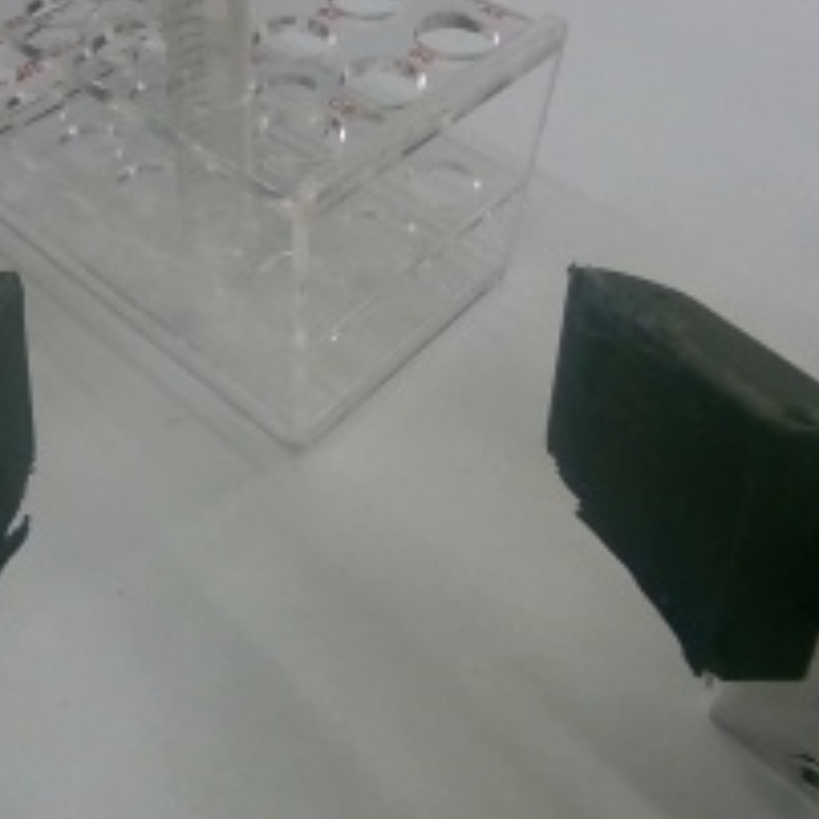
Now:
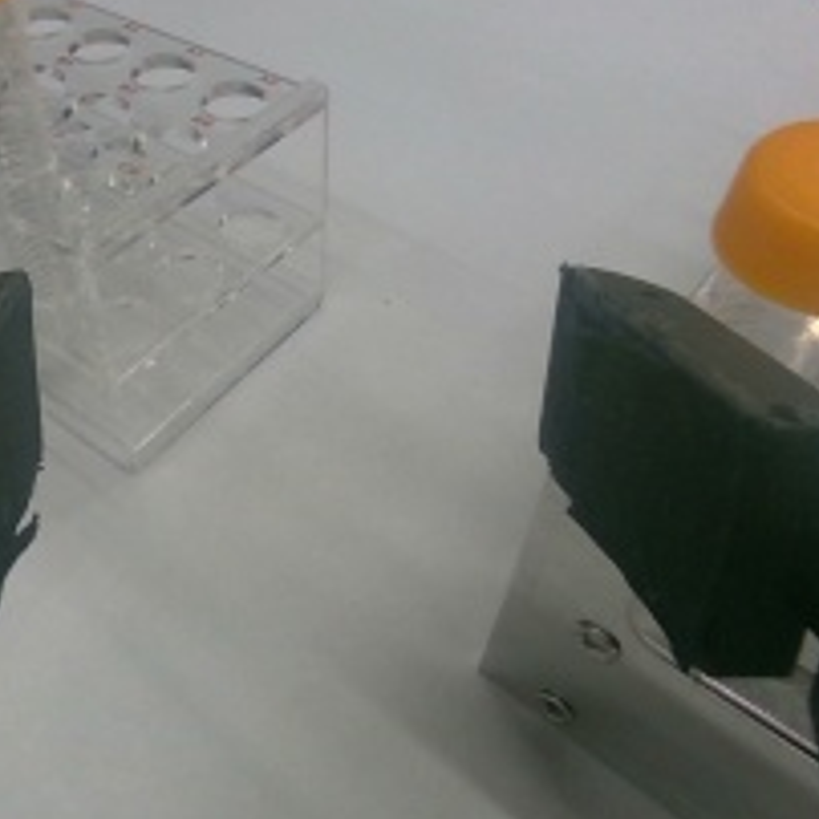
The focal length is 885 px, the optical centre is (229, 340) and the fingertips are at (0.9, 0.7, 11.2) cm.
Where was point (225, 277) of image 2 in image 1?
[416, 239]
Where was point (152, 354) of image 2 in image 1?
[323, 322]
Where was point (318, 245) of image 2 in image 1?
[514, 208]
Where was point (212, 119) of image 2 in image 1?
[432, 55]
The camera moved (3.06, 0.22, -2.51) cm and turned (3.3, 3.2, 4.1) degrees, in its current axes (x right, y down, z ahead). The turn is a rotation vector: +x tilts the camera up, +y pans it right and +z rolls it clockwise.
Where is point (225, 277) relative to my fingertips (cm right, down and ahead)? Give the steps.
In image 1: (416, 239)
Lens distortion: small
Corrected for the turn = (416, 239) rotated by (-3.3, -3.2, -4.1) degrees = (358, 280)
Shift in x = 358 − 225 = 133 px
Pixels from centre = 358 − 229 = 129 px
Depth = (focal length × move right − pixels from centre × move ahead) ÷ shift = (885 × 3.06 − 129 × (-2.51)) ÷ 133 = (2708.1 − (-323.79)) ÷ 133 = 3031.89 ÷ 133 = 22.8 cm
Right of the camera = (x − centre x) × depth ÷ focal length = (225 − 229) × 22.8 ÷ 885 = -0.1 cm
Down from the camera = (y − centre y) × depth ÷ focal length = (277 − 340) × 22.8 ÷ 885 = -1.6 cm
From the fingertips = (right, down, depth) − fingertips = (-0.1, -1.6, 22.8) − (0.9, 0.7, 11.2) = (-1.0, -2.3, 11.6) cm
Would the fingertips close on that exact spot? no
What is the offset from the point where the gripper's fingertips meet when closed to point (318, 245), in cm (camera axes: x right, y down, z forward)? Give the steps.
In image 1: (514, 208)
Lens distortion: small
Corrected for the turn = (514, 208) rotated by (-3.3, -3.2, -4.1) degrees = (450, 244)
Shift in x = 450 − 318 = 132 px
Pixels from centre = 450 − 229 = 221 px
Depth = (focal length × move right − pixels from centre × move ahead) ÷ shift = (885 × 3.06 − 221 × (-2.51)) ÷ 132 = (2708.1 − (-554.71)) ÷ 132 = 3262.81 ÷ 132 = 24.7 cm
Right of the camera = (x − centre x) × depth ÷ focal length = (318 − 229) × 24.7 ÷ 885 = 2.5 cm
Down from the camera = (y − centre y) × depth ÷ focal length = (245 − 340) × 24.7 ÷ 885 = -2.7 cm
From the fingertips = (right, down, depth) − fingertips = (2.5, -2.7, 24.7) − (0.9, 0.7, 11.2) = (1.6, -3.4, 13.5) cm
Would the fingertips close on that exact spot? no
